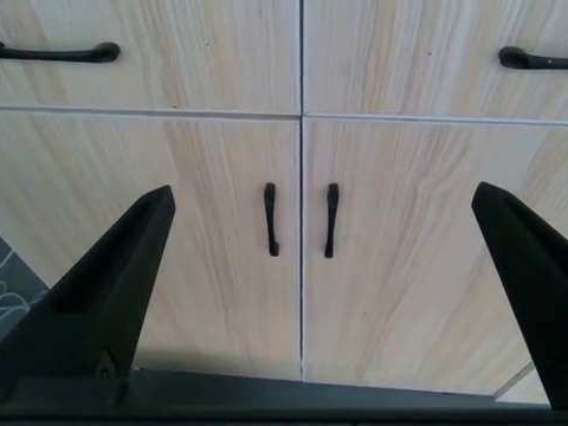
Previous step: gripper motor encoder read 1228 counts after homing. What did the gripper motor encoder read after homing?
It read 1228 counts.
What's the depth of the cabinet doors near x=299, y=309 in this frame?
~27.1 inches
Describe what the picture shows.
Pale wood-grain cabinet fronts with black handles, seen between two dark gripper fingers, with a grey floor below.
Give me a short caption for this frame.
A gripper's wrist camera faces a light wood-grain cabinet with dark handles.
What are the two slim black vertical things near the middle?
They're door handles, one on each of the two lower cabinet doors.
